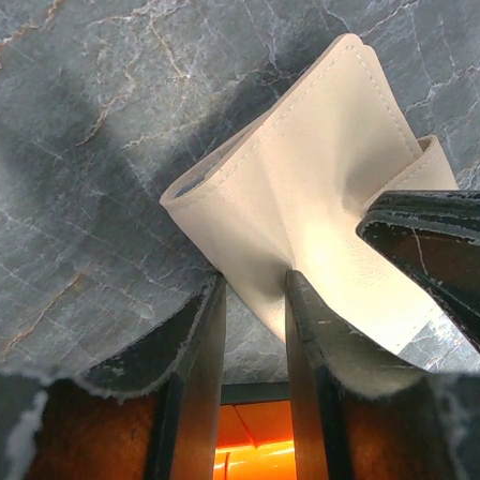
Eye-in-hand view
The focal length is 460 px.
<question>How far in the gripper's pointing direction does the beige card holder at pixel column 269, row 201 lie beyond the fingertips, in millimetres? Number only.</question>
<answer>8</answer>
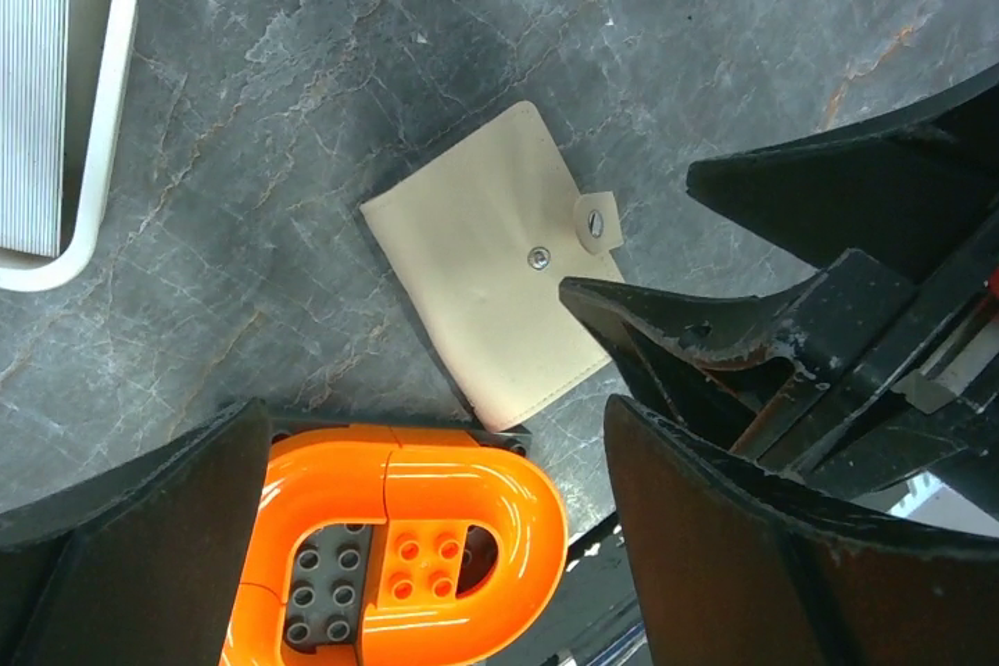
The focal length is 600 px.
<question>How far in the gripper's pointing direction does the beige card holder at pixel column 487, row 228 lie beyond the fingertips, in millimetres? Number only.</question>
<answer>86</answer>
